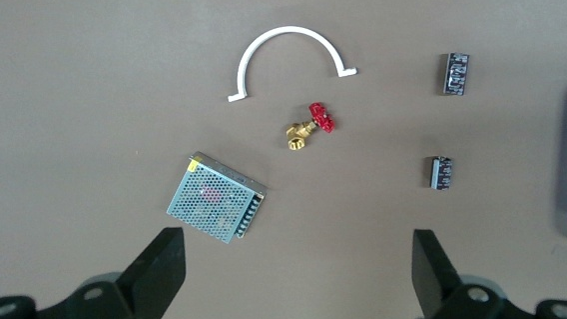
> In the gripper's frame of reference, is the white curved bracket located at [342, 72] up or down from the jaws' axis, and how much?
7.3 cm up
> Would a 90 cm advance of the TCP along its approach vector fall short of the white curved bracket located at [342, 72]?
No
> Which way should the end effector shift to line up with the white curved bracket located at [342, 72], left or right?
Right
